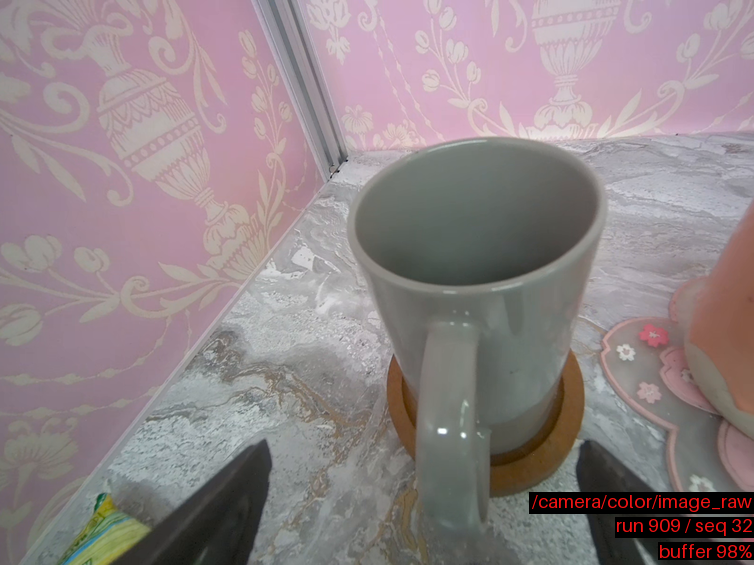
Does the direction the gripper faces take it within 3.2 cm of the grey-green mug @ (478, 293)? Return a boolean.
False
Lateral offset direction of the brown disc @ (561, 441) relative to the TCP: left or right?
Right.
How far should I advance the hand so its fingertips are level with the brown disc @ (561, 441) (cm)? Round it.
~4 cm.
